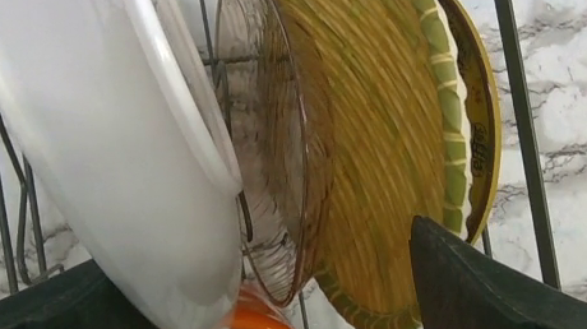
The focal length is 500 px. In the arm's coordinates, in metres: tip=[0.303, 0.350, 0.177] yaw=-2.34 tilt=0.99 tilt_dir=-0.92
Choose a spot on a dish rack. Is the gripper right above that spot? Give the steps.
Dish rack: at (18, 276)
Going straight down, the gripper lands at: (243, 222)
Gap right in the picture ~ -0.124 m
Gap up in the picture ~ -0.028 m
Picture right, in the arm's axes = (cos(yaw), sin(yaw)) = (cos(-2.34), sin(-2.34)) = (-0.696, -0.718)
Picture up, in the arm's axes = (-sin(yaw), cos(yaw)) = (0.718, -0.696)
Move = gap right * picture right + gap up * picture up = -0.124 * (-0.696, -0.718) + (-0.028) * (0.718, -0.696) = (0.066, 0.109) m
New position = tip + move = (0.303, 0.350) + (0.066, 0.109) = (0.369, 0.459) m
Distance to move = sqrt(0.066**2 + 0.109**2) = 0.127 m
Lined up (within 0.02 m)? 0.127 >= 0.02, so no
